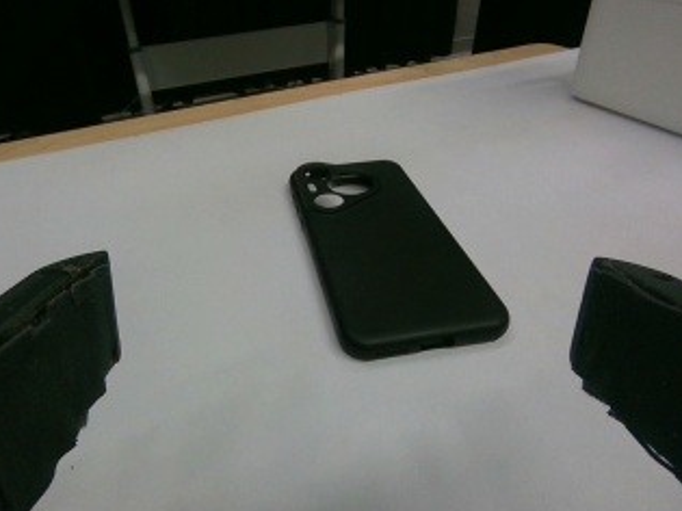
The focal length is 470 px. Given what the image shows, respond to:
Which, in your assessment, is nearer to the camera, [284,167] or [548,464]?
[548,464]

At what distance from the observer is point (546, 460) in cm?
17.1

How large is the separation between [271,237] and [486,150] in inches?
7.59

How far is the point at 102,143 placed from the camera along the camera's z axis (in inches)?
14.65

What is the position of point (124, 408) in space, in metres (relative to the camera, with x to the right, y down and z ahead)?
(-0.086, 0.061, 0.179)

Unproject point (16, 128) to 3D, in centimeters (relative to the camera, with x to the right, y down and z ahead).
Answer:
(-121.5, -47.5, 165.2)

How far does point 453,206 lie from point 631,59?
0.760 feet

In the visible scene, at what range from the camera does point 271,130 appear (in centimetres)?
39.7

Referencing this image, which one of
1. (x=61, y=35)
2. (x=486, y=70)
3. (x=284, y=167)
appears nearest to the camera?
(x=284, y=167)

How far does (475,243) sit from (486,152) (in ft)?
0.41

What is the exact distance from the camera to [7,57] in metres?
1.46

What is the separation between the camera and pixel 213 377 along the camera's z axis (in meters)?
0.19

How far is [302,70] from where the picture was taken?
1.95 m

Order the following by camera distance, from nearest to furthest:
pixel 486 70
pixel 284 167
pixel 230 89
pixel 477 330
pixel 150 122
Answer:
pixel 477 330 → pixel 284 167 → pixel 150 122 → pixel 486 70 → pixel 230 89

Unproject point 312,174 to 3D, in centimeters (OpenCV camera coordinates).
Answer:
(-1.9, -5.4, 31.2)

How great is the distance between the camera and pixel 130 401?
182mm

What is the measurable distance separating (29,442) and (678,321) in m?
0.10

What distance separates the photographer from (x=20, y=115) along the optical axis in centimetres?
160.7

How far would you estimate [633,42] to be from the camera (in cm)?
39.6

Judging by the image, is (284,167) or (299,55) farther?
(299,55)

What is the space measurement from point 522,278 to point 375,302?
8.4cm

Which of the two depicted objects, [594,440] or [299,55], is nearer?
[594,440]

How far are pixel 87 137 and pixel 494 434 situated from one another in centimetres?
42.9
